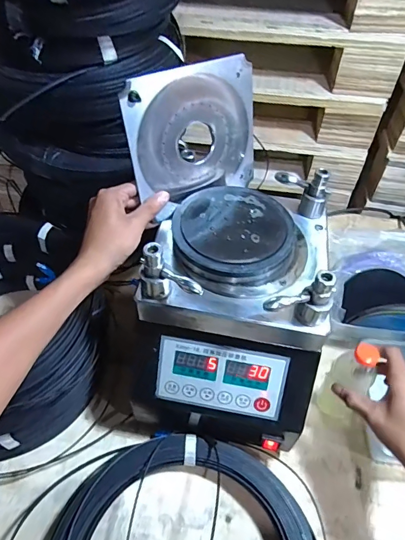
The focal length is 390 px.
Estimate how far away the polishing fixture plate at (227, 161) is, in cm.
48.2
